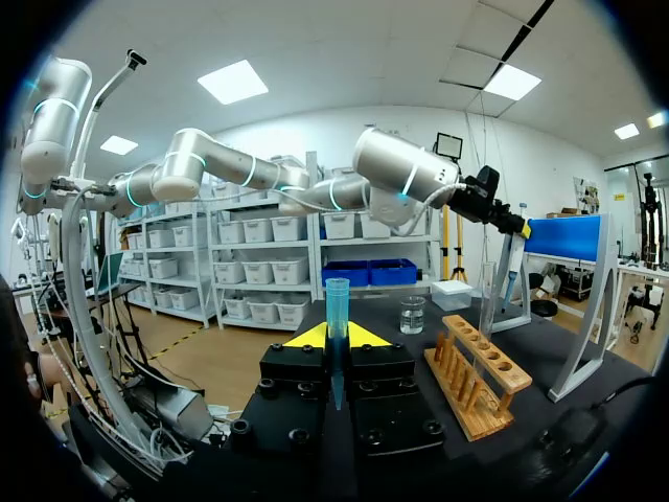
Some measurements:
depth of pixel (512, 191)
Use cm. 224.5 centimeters
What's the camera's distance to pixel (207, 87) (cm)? 154.3 centimeters
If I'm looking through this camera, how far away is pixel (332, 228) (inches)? 75.8 inches
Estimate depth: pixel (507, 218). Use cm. 32.8 centimeters
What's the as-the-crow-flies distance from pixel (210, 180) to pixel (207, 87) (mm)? 1067 millimeters
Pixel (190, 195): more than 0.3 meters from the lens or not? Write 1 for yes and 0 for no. 1
